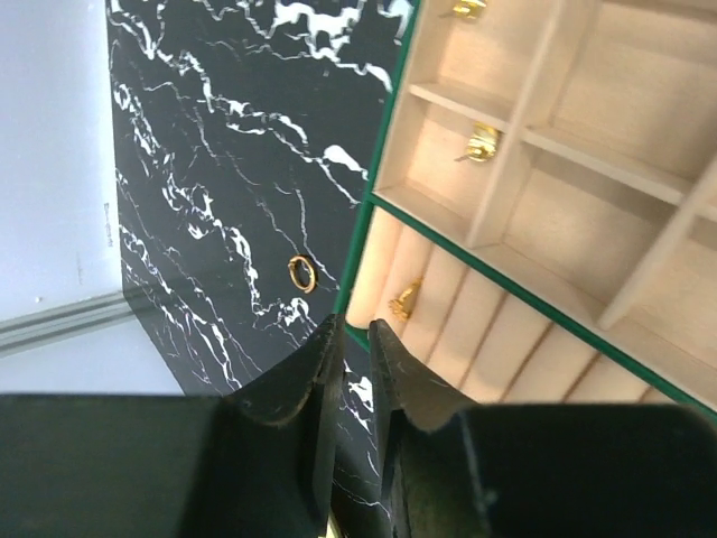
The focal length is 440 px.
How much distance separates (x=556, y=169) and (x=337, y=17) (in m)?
0.124

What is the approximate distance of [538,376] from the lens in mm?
143

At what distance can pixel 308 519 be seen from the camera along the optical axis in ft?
0.291

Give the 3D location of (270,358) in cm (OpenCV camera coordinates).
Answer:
(-6.5, 6.2, 31.7)

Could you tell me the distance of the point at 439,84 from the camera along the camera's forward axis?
0.158 metres

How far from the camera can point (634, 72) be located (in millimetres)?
118

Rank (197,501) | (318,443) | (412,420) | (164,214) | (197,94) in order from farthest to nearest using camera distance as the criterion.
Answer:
1. (164,214)
2. (197,94)
3. (318,443)
4. (412,420)
5. (197,501)

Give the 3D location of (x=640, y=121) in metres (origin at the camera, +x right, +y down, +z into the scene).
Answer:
(0.077, -0.042, 0.119)

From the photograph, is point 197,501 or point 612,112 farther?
point 612,112

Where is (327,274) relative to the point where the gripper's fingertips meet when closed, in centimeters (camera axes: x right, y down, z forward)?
(-1.6, -1.9, 9.5)

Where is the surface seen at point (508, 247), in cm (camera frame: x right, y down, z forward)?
(5.3, -0.9, 15.5)

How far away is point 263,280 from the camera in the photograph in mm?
297

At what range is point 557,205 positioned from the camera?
140 mm

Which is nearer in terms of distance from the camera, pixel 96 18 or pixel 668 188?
pixel 668 188

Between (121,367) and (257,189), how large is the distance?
377mm

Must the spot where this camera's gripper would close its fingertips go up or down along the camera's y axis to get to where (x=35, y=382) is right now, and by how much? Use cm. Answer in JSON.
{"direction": "down", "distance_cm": 10.4}

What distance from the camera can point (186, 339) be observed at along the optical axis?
436mm

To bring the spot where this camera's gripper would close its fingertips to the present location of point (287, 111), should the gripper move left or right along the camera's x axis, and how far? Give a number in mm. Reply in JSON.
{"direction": "left", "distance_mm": 38}

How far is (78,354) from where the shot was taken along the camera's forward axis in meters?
0.528

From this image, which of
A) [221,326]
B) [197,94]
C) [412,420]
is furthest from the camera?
[221,326]

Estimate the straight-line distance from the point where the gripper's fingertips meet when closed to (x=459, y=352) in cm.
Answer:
4.5

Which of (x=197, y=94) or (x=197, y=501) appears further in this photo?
(x=197, y=94)

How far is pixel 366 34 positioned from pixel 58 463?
19.5 centimetres

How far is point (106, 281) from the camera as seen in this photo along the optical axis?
0.584 metres

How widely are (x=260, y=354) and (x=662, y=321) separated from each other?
264 millimetres

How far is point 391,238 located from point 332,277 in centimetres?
7.3

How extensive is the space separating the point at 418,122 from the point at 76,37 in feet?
1.386
